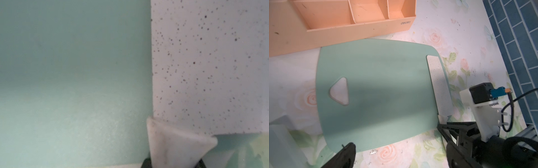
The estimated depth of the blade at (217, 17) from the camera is 8 cm.
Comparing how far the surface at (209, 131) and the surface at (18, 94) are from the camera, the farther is the surface at (18, 94).
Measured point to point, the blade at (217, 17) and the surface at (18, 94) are 12 cm apart.
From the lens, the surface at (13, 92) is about 12 cm away.
